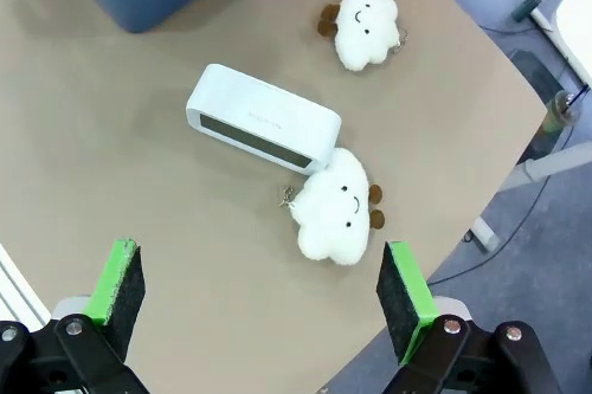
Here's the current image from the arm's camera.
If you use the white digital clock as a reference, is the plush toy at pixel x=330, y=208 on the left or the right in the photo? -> Right
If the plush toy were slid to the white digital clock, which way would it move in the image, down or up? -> Up
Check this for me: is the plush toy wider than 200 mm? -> No
